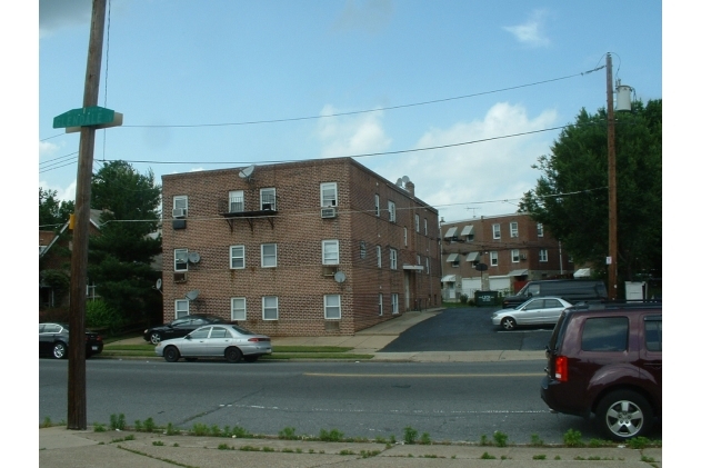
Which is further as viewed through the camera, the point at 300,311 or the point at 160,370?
the point at 300,311

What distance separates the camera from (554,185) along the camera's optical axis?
38188 mm

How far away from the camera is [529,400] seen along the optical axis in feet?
44.6

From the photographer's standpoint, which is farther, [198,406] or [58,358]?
[58,358]

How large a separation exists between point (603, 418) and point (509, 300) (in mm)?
27635

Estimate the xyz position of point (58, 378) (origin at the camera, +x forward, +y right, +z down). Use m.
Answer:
(20.44, -8.30, 4.10)

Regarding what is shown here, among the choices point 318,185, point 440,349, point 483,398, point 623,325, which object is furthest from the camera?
point 318,185

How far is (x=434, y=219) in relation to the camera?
53.6 m

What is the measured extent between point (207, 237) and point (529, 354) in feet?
61.6

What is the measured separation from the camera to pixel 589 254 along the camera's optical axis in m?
38.6

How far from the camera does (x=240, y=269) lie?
3606 cm

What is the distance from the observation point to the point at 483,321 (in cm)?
3616

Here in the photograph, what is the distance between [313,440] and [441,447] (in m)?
1.93

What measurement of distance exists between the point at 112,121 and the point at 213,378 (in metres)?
9.50

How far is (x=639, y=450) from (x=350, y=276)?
25.1m

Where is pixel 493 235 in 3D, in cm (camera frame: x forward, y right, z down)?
(7038, 1402, 11)

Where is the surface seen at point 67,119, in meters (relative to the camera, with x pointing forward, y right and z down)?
(11.65, -4.59, -1.85)

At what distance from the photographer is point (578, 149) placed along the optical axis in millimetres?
36062

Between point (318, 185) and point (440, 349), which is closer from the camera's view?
point (440, 349)

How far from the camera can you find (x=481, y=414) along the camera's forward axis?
12641mm

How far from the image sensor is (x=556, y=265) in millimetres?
68312

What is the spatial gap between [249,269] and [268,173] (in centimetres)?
484

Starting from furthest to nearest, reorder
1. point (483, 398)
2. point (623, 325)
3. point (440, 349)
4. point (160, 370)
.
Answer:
point (440, 349), point (160, 370), point (483, 398), point (623, 325)
